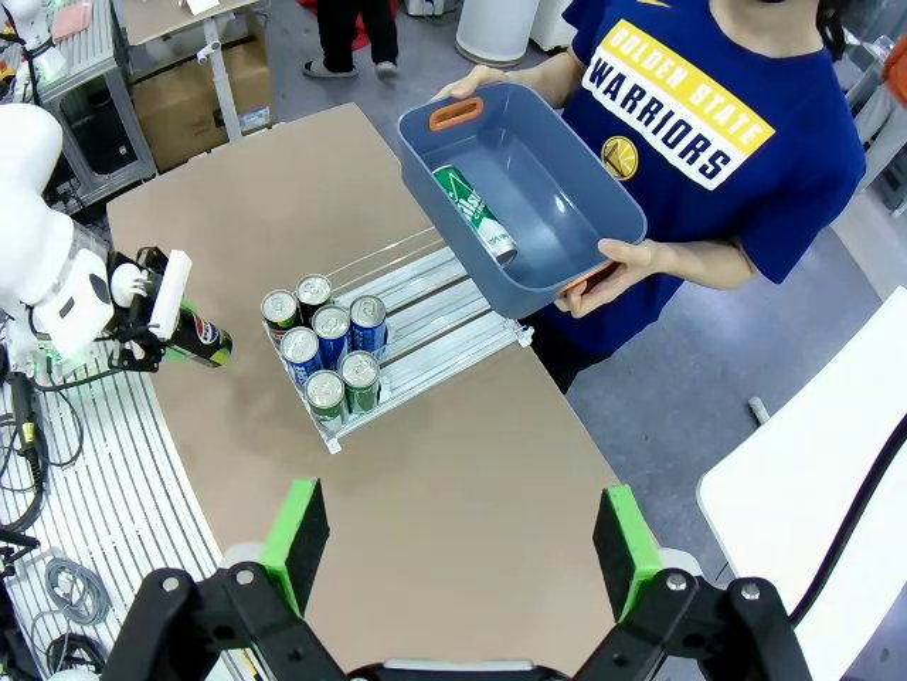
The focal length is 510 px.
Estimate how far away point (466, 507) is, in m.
0.740
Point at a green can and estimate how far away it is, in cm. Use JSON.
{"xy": [360, 369], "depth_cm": 65.8}
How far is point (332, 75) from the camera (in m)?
2.243
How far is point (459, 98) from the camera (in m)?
0.601
